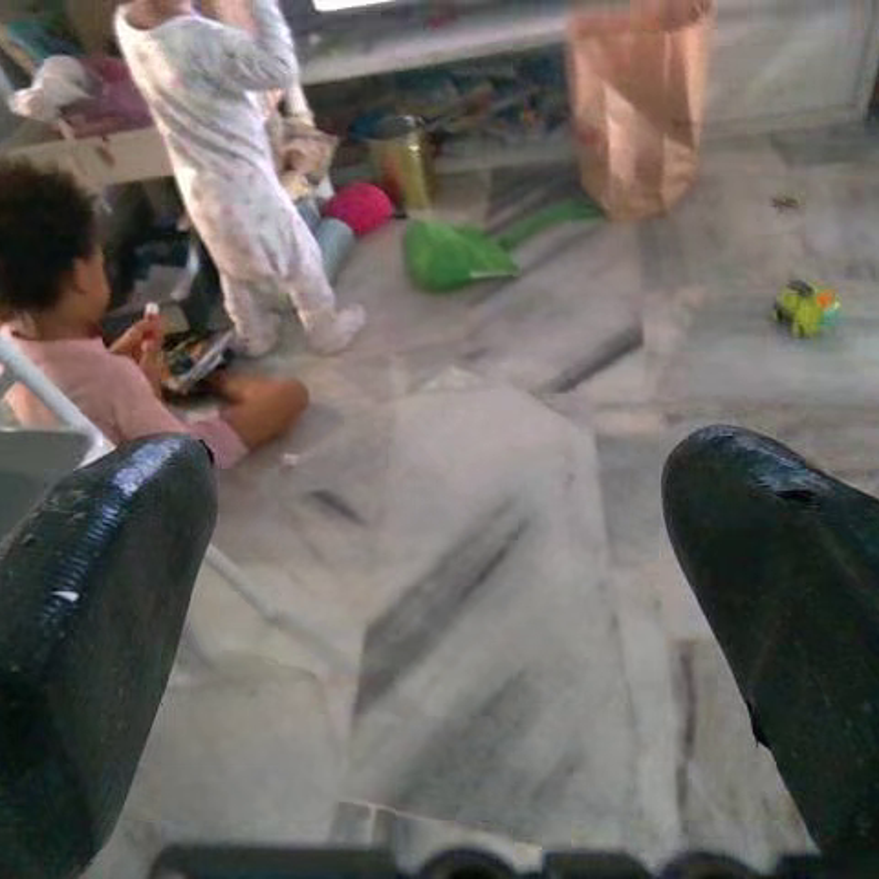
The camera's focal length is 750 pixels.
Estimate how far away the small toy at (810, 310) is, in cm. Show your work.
Real size ≈ 8.7 cm
Endpoints: (786, 286), (826, 326)
Apparent size = √((826 − 786)² + (326 − 286)²) = 57 px
Distance = focal length × real size ÷ apparent size = 750 × 8.7 ÷ 57 = 114.5 cm
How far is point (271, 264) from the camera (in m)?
1.266
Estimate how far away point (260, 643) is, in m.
0.985
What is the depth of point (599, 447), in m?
1.103
